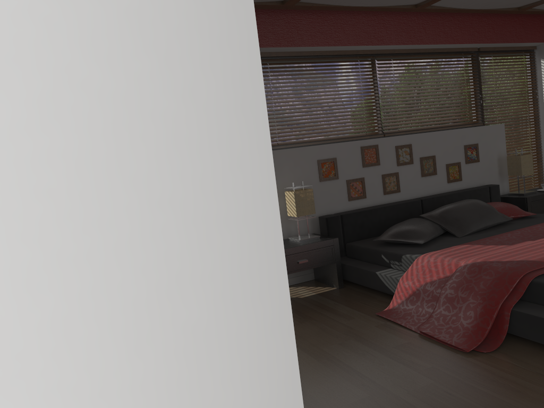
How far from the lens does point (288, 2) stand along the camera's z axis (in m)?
3.80

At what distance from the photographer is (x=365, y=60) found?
4794mm

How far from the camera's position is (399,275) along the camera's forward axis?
11.1 ft

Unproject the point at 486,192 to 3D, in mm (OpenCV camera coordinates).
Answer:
(2238, -119, 4907)

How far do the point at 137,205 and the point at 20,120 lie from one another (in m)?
0.11

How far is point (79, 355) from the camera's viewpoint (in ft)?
1.30

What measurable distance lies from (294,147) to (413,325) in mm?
2173

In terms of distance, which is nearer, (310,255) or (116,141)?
(116,141)

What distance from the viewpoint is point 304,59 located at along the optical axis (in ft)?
14.7

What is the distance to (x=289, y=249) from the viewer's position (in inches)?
145

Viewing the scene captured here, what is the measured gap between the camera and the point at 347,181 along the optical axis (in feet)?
14.4

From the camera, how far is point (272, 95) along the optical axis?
4431 mm

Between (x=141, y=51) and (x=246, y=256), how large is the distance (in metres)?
0.21

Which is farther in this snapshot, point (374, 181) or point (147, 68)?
point (374, 181)

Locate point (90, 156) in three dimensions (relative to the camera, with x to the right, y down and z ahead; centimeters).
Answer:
(-15, -4, 39)

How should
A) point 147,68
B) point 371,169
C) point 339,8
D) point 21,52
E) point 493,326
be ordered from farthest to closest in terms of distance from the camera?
1. point 371,169
2. point 339,8
3. point 493,326
4. point 147,68
5. point 21,52

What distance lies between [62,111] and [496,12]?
558 cm

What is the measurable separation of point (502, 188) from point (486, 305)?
10.3ft

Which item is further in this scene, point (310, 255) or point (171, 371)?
point (310, 255)

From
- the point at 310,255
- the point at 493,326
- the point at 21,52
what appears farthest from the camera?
the point at 310,255

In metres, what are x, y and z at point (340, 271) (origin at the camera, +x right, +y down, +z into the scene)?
(0.56, 0.56, 3.88)

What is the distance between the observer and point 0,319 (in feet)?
1.22

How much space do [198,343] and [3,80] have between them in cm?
28
